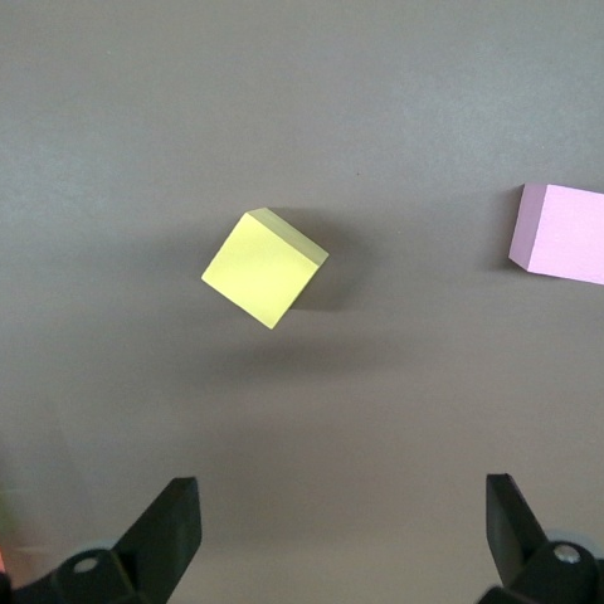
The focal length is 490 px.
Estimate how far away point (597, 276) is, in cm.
33.5
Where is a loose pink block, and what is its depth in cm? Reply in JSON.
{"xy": [573, 234], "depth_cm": 32.9}
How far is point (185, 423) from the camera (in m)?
0.444
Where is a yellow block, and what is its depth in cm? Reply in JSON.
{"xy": [264, 268], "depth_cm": 34.4}
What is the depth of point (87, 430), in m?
0.449
